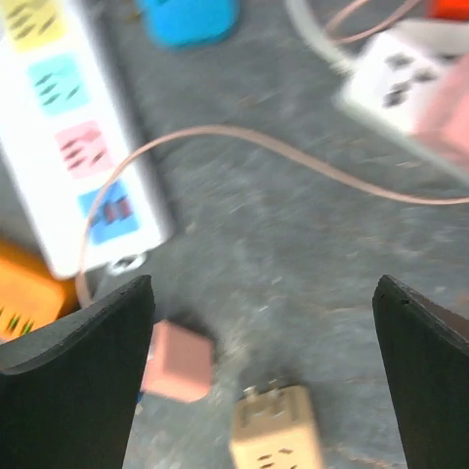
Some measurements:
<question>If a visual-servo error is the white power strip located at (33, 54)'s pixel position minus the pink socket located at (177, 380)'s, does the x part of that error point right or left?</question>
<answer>left</answer>
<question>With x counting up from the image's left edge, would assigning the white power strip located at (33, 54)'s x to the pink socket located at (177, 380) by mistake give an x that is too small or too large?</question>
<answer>too small</answer>
